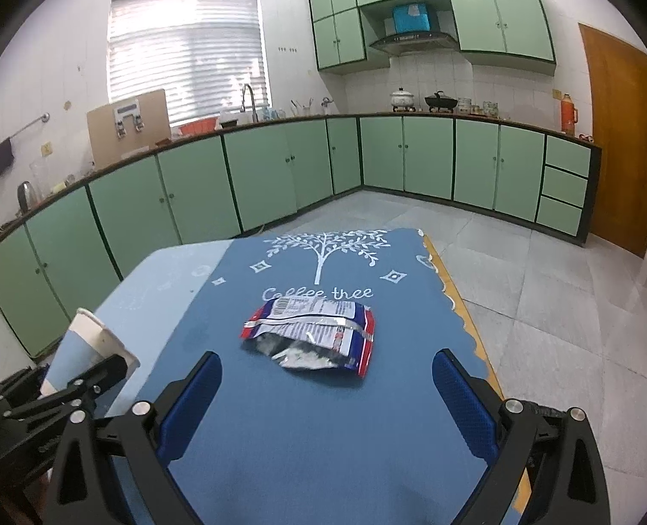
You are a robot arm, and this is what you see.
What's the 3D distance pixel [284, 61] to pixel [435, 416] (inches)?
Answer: 113.7 inches.
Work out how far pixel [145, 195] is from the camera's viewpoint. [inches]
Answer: 47.4 inches.
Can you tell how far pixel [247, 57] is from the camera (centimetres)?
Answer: 178.0 centimetres.
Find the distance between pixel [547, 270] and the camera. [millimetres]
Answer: 1091 millimetres.
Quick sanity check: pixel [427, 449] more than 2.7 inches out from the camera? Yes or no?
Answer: Yes.
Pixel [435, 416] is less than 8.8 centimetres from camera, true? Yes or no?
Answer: No.
